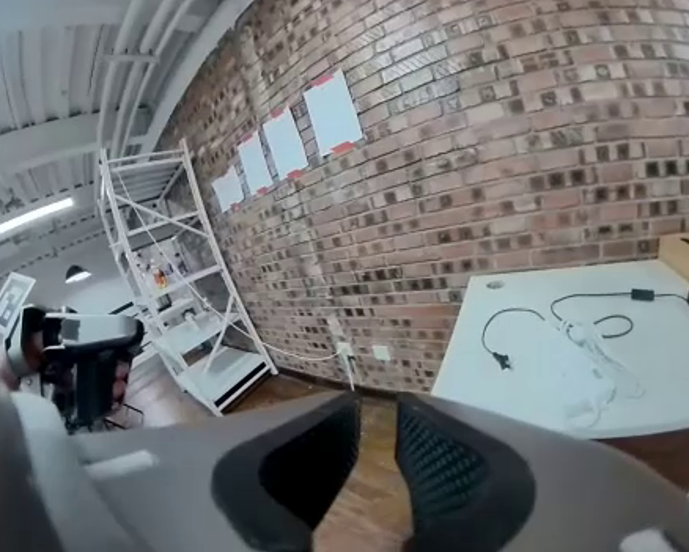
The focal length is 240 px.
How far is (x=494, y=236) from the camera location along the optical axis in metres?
0.69

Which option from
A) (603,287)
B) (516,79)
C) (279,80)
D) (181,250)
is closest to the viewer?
(603,287)

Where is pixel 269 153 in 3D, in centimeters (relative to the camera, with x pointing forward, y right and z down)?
(110.6, -38.5, -60.5)

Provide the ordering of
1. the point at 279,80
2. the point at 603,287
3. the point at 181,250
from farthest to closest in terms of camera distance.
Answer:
the point at 181,250, the point at 279,80, the point at 603,287

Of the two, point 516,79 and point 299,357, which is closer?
point 516,79

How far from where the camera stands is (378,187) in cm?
86.6

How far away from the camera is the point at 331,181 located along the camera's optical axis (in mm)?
973

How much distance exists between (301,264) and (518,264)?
101.6cm

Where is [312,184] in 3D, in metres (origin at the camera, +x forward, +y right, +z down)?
(1.036, -0.151, -0.408)

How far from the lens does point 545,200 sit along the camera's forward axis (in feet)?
1.81

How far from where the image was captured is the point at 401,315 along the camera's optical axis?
3.386ft

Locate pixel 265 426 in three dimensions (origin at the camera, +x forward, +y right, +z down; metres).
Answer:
(0.074, -0.029, 0.052)

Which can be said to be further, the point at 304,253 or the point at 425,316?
the point at 304,253

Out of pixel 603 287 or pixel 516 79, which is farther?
pixel 516 79

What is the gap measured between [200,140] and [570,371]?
209.9cm

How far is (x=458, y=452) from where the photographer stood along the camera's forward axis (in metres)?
0.06

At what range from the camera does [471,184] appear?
67.2cm

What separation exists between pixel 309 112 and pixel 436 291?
0.92 meters

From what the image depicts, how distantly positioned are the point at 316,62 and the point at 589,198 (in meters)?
1.12

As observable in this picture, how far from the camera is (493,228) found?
681 mm

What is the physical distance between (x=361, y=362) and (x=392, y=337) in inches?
12.40

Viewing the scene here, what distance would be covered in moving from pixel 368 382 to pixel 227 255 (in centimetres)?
132.4

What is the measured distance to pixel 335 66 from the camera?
0.76 m
